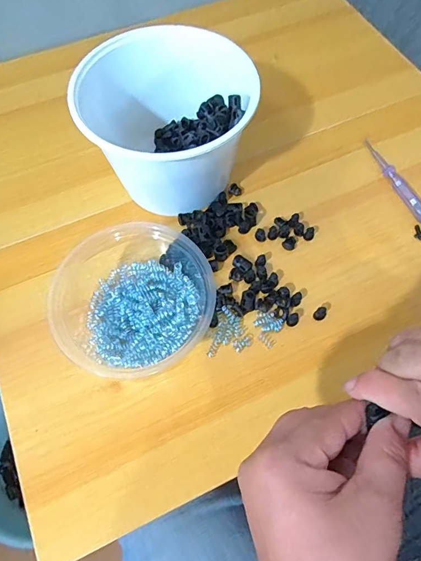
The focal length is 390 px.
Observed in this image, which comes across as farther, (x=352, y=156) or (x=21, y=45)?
(x=21, y=45)

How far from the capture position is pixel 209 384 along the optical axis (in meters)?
0.34

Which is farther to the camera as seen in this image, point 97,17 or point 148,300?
point 97,17

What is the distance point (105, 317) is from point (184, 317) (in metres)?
0.07

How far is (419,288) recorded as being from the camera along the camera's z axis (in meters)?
0.37

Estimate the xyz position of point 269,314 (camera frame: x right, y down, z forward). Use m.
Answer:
(0.055, 0.032, 0.361)

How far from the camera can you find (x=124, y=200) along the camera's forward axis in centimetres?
45.0

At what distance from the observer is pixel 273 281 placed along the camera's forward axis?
37.2cm

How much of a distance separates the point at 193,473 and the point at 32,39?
1.925 feet

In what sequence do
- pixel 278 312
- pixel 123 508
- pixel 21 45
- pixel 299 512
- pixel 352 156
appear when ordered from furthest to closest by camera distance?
pixel 21 45 → pixel 352 156 → pixel 278 312 → pixel 123 508 → pixel 299 512

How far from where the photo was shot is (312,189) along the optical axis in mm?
425

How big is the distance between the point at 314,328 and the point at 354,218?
0.449 feet

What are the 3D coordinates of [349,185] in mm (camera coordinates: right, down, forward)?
(155, -106, 431)

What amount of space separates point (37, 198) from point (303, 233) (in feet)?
0.98

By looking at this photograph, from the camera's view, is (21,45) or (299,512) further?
(21,45)

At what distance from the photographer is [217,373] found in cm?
34.2

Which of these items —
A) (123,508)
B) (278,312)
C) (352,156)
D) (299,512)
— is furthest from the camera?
(352,156)

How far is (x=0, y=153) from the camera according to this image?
464mm

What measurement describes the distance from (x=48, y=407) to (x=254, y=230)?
25.4 cm

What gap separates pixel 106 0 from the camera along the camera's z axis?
1.765 ft

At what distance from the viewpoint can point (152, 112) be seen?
17.19 inches

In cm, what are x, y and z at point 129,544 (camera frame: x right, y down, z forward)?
(-7.0, 23.1, 33.7)

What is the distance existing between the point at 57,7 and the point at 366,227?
500mm
